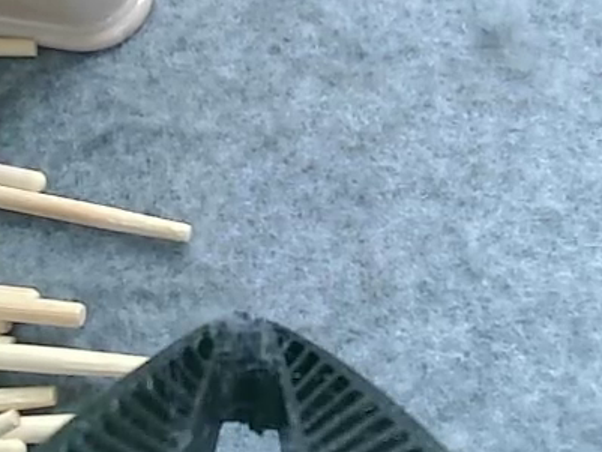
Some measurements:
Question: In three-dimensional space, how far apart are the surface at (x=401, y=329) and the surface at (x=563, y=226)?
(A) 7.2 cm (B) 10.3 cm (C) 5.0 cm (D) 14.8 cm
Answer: (C) 5.0 cm

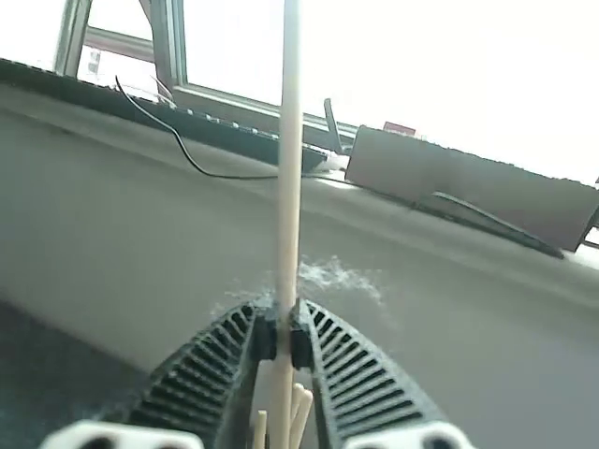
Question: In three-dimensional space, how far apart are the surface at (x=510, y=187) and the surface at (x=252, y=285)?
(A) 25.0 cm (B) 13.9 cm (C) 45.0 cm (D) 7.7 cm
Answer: (A) 25.0 cm

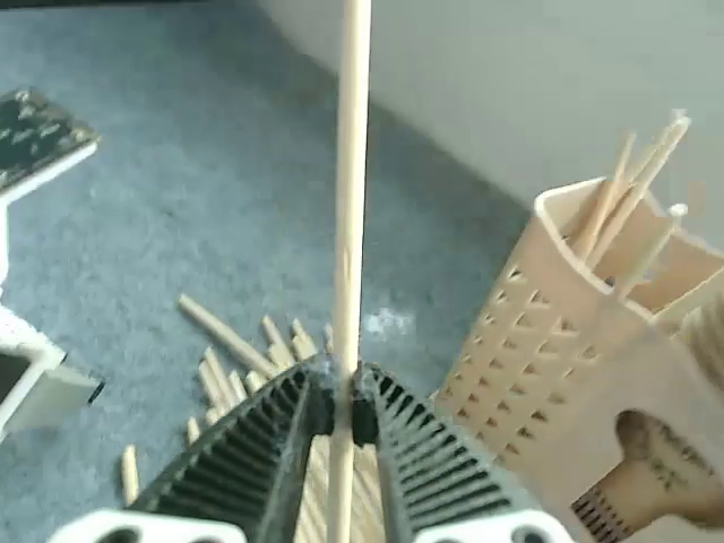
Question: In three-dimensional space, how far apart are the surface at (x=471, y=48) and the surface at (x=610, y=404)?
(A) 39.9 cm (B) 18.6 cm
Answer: (A) 39.9 cm

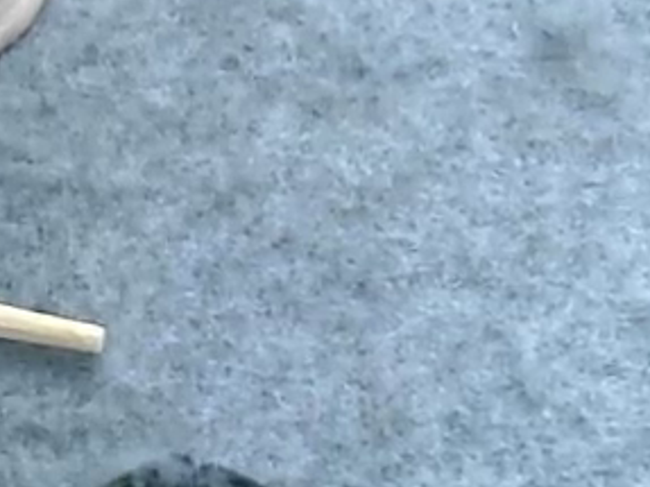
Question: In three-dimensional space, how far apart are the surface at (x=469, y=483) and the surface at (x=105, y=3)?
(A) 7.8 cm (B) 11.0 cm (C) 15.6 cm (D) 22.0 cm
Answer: (B) 11.0 cm

